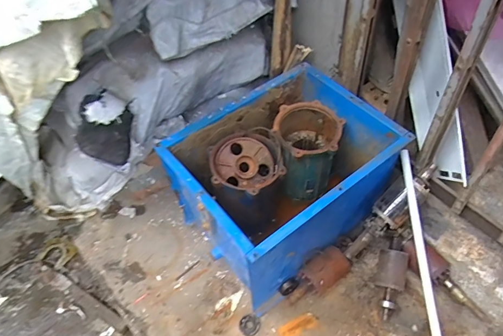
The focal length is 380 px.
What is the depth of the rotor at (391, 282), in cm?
88.7
